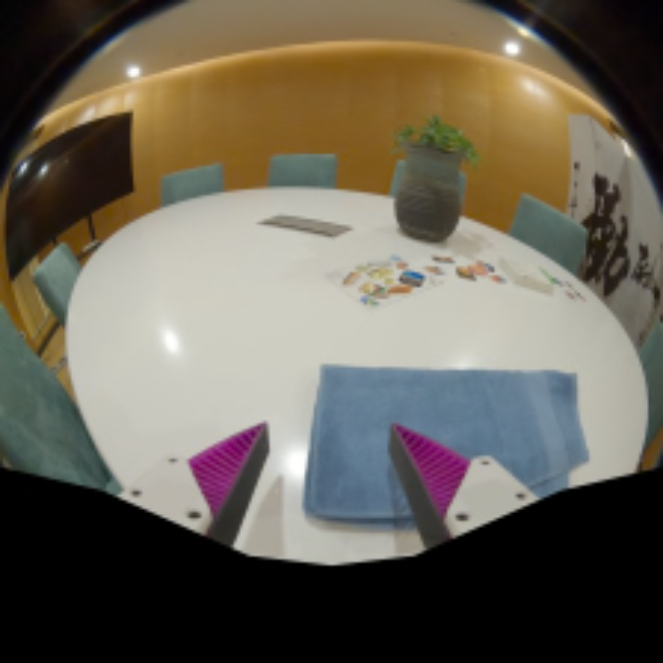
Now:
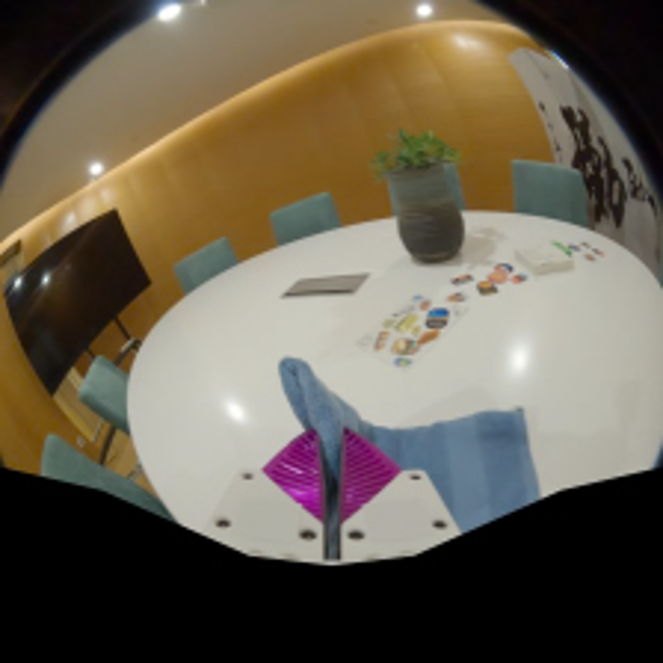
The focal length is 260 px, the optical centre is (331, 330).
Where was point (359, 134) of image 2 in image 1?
[386, 118]
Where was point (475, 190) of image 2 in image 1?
[473, 209]
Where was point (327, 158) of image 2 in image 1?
[345, 128]
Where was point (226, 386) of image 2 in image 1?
[176, 283]
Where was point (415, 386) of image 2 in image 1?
[378, 325]
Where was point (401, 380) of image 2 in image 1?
[363, 316]
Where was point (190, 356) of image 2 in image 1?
[149, 255]
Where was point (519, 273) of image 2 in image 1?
[499, 275]
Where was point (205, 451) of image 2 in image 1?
[134, 340]
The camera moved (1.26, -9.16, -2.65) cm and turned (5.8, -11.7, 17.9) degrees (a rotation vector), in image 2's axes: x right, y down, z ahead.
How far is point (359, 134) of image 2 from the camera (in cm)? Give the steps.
Match in image 1: (386, 118)
Lens distortion: too large to triangulate
Depth by eye ≈ 216.3 cm
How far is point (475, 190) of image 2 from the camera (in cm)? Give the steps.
Match in image 1: (473, 209)
Lens distortion: too large to triangulate
Depth by eye ≈ 201.7 cm
